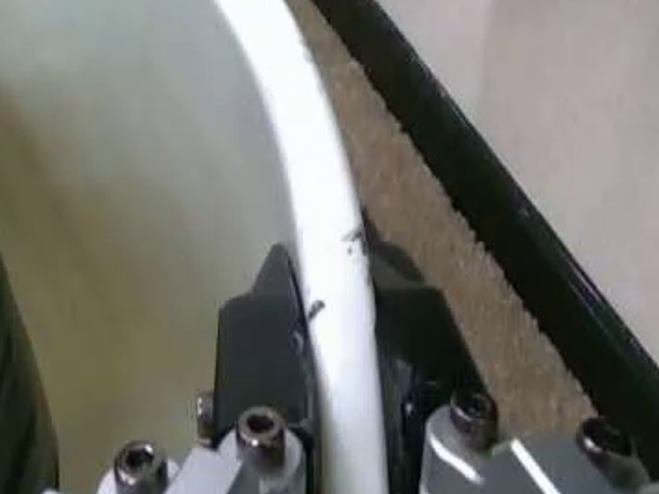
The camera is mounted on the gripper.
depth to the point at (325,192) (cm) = 11.2
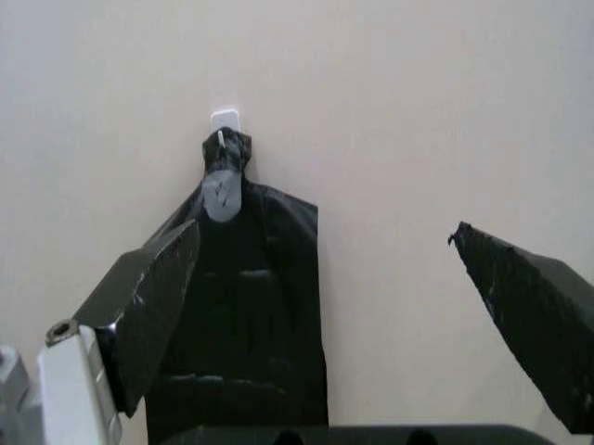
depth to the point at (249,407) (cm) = 49.3
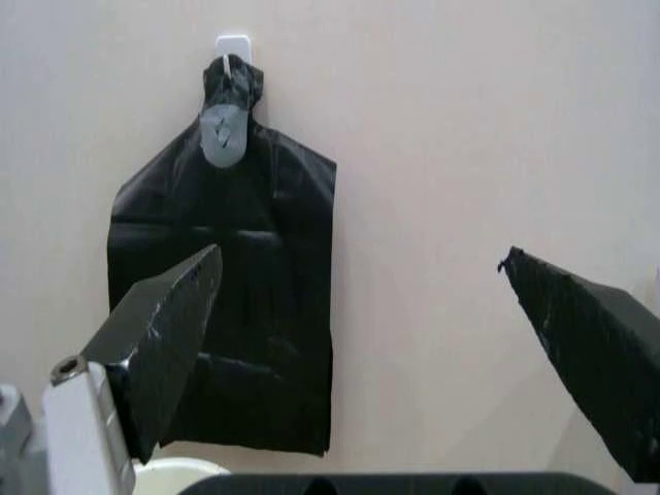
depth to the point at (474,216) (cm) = 45.8
